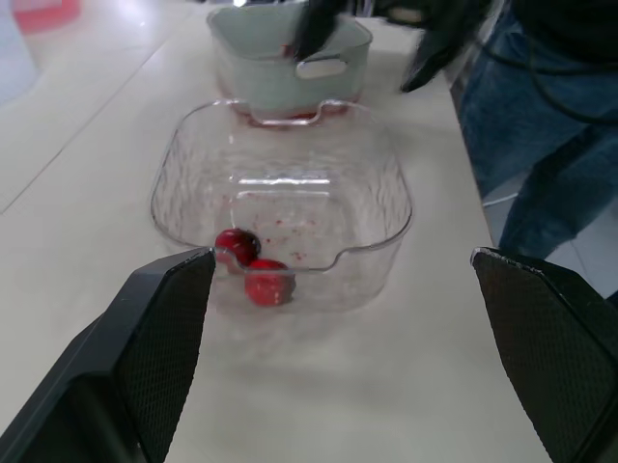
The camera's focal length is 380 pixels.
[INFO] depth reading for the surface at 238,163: 34.6 centimeters
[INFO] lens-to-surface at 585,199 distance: 77.0 centimeters
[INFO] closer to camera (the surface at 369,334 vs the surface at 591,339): the surface at 591,339
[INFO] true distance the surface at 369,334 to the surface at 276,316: 6.0 centimeters
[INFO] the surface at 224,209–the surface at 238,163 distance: 5.9 centimeters
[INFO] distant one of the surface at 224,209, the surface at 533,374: the surface at 224,209
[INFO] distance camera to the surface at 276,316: 24.4 centimeters
